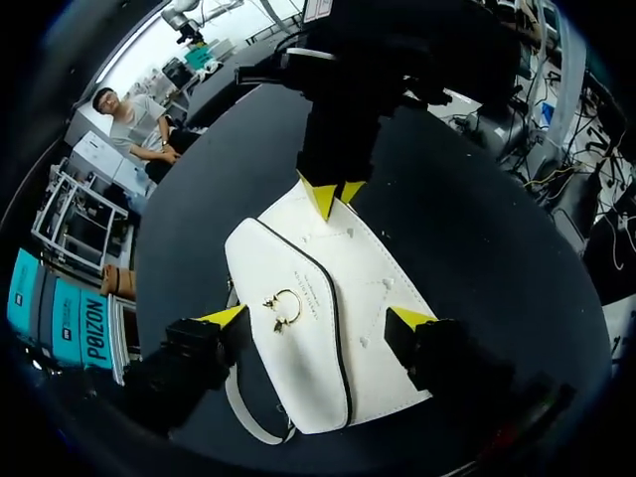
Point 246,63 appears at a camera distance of 31.4 inches.
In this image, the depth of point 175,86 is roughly 100.6 inches.
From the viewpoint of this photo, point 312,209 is 7.0 inches away.
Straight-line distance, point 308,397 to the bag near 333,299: 2.9 inches.
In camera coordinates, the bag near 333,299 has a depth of 5.3 inches.
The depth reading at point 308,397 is 4.5 inches.
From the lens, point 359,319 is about 5.1 inches away.
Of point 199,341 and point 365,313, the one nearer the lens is point 199,341.
